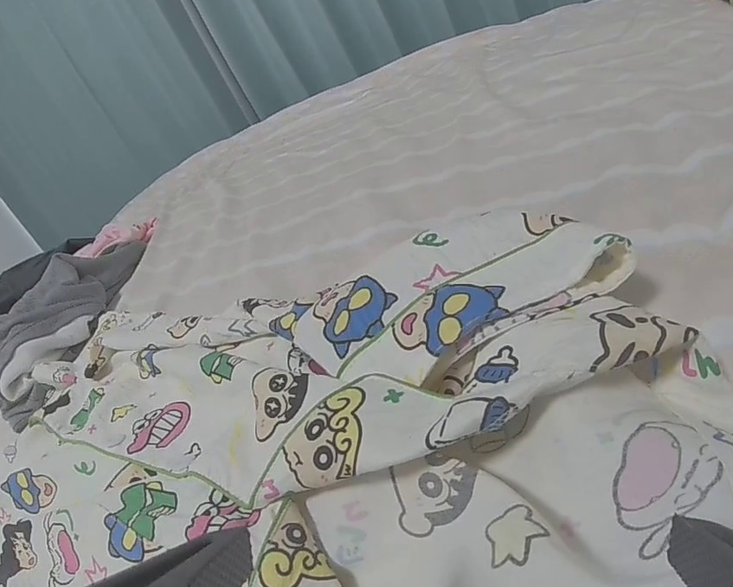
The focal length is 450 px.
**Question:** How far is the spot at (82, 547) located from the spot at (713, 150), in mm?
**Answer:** 475 mm

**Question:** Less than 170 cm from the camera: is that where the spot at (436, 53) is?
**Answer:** Yep

